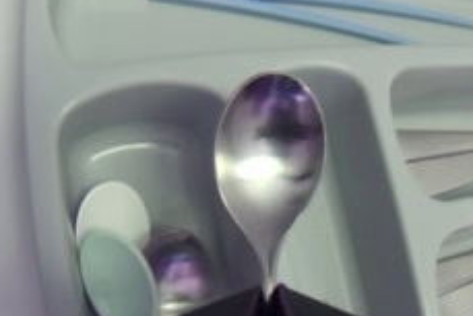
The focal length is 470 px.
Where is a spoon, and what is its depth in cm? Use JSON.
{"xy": [290, 147], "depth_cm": 11.4}
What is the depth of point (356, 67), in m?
0.17
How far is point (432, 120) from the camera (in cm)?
23.2
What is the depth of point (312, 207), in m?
0.18
